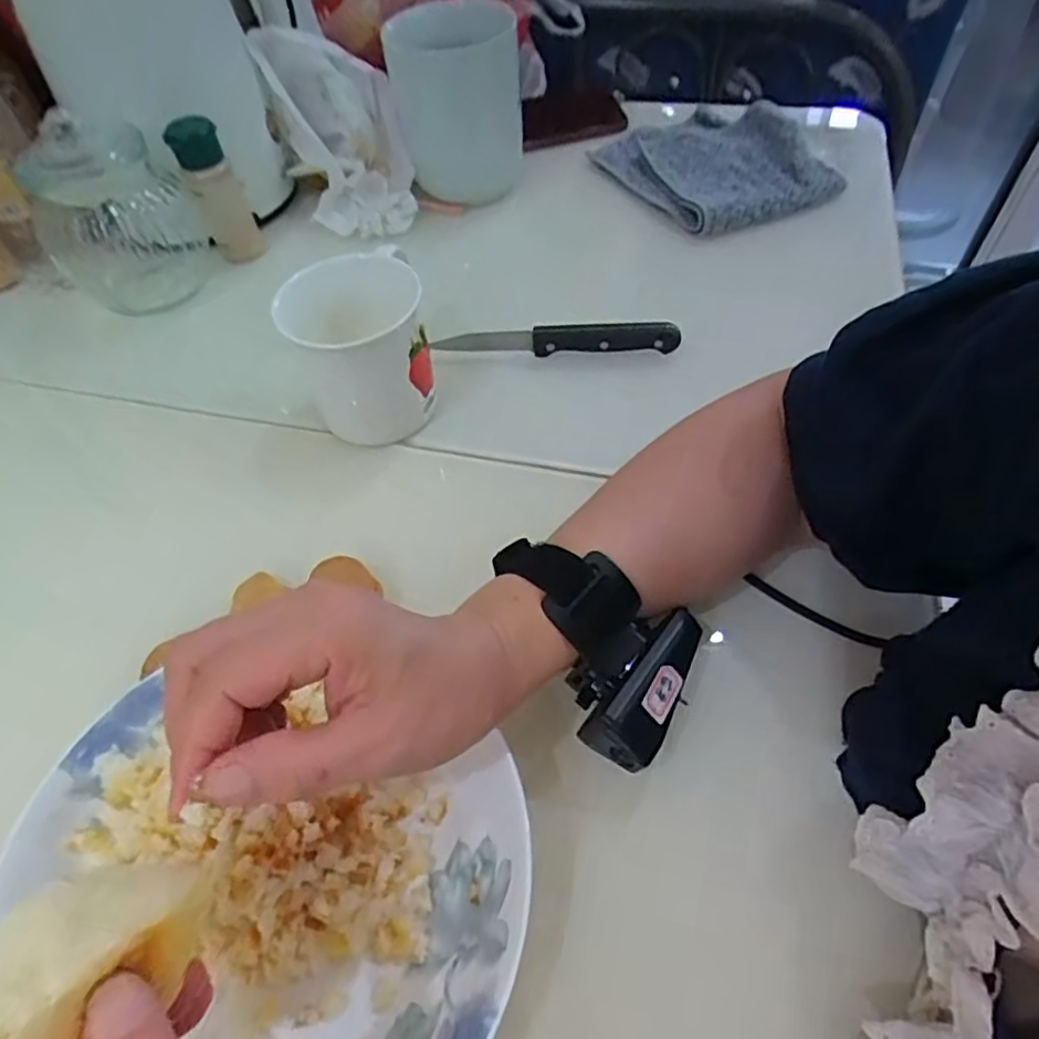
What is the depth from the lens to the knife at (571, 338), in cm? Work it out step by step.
Edge pixels: (430, 345), (681, 335)
True size parallel to the image plane ≈ 17.2 cm
Size in the image = √((681 − 430)² + (345 − 335)²) = 251 px
Focal length ≈ 660 px
Distance from the camera = focal length × true size ÷ size in the image = 660 × 17.2 ÷ 251 = 45.2 cm
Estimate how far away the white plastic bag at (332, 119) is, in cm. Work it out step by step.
Edge pixels: (304, 31), (367, 238)
True size parallel to the image plane ≈ 18.7 cm
Size in the image = √((367 − 304)² + (238 − 31)²) = 216 px
Distance from the camera = focal length × true size ÷ size in the image = 660 × 18.7 ÷ 216 = 57.1 cm
